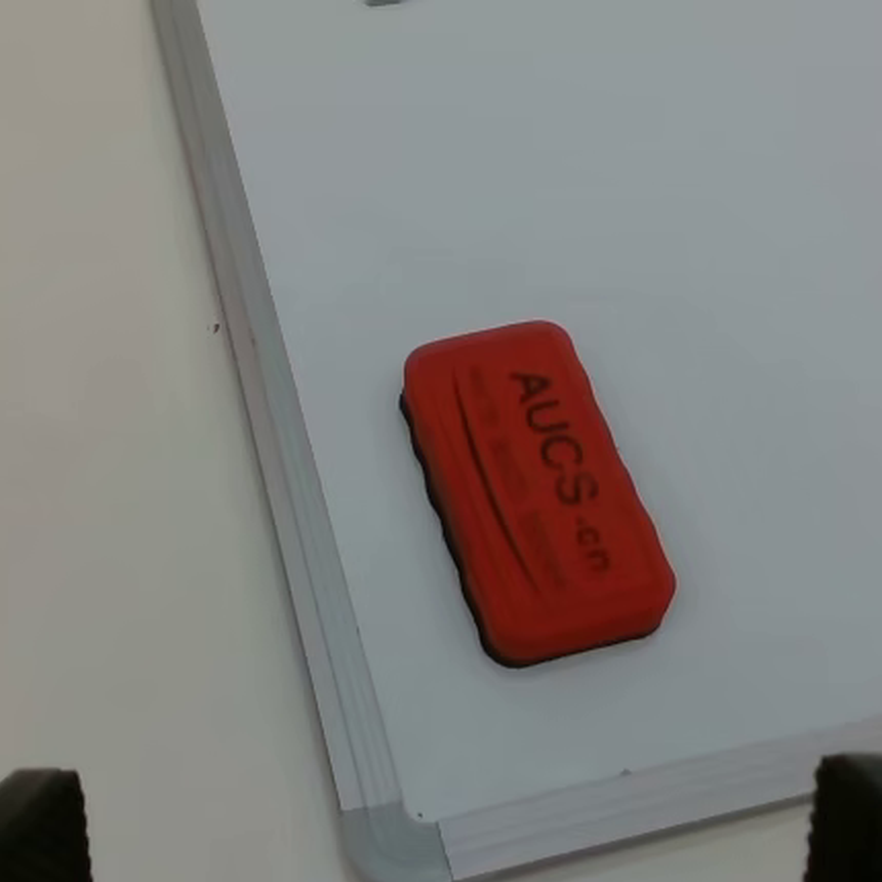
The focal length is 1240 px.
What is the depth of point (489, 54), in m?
0.490
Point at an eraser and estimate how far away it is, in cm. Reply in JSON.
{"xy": [550, 532], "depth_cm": 36.0}
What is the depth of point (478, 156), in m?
0.462
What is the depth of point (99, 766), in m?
0.333
